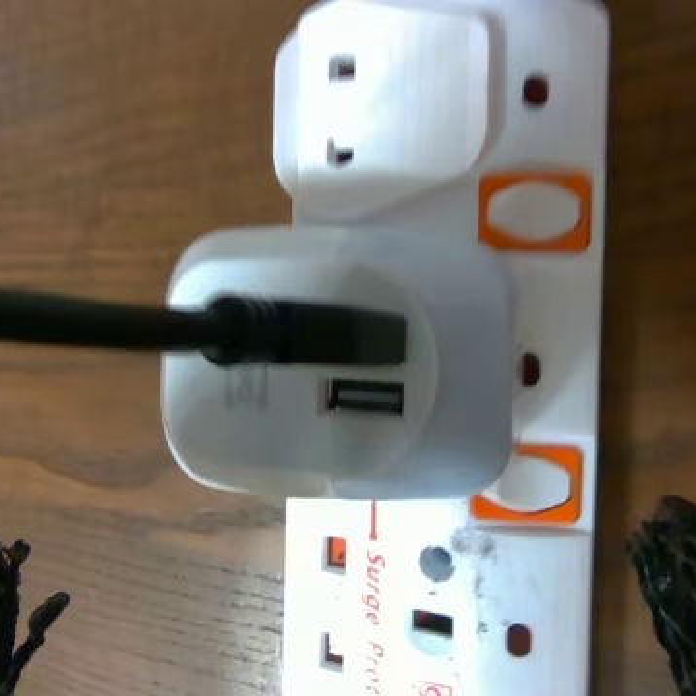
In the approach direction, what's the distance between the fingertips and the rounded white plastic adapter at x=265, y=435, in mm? roughly 22 millimetres
